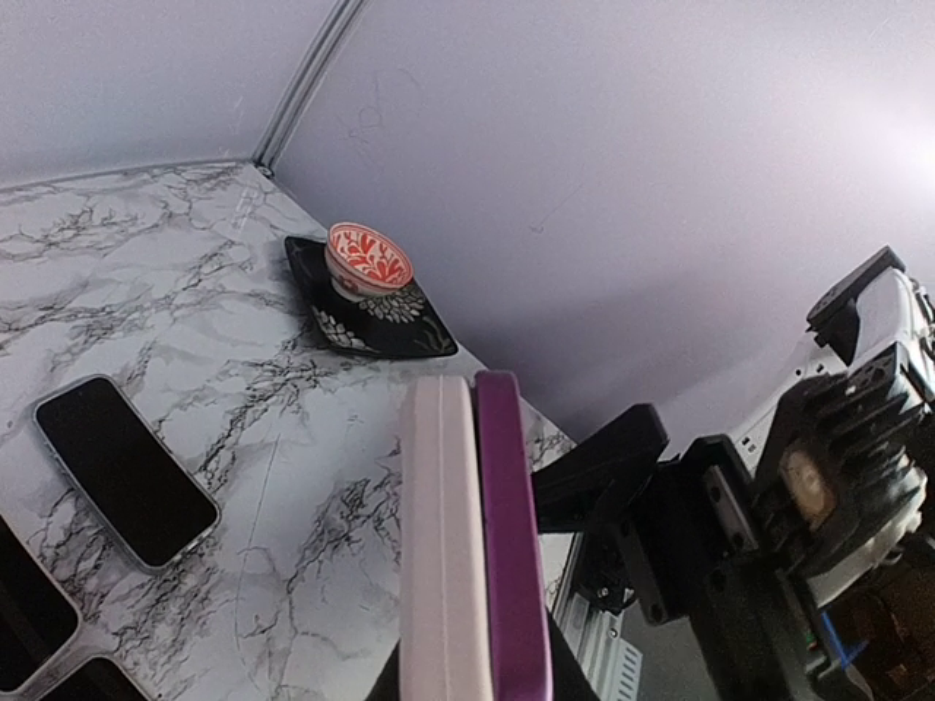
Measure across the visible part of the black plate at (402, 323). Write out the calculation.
Physical size: about 20.8 cm
Edges: (297, 283), (457, 349)
Size in the image = sqrt((457 - 297)^2 + (349 - 283)^2) = 173 px
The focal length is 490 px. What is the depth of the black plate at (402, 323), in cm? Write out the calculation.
Distance from the camera = focal length * physical size / size in the image = 490 * 20.8 / 173 = 58.9 cm
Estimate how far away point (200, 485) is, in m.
0.30
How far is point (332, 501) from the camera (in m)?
0.38
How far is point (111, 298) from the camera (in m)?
0.36
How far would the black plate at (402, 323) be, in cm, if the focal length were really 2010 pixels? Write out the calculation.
Distance from the camera = focal length * physical size / size in the image = 2010 * 20.8 / 173 = 241.7 cm
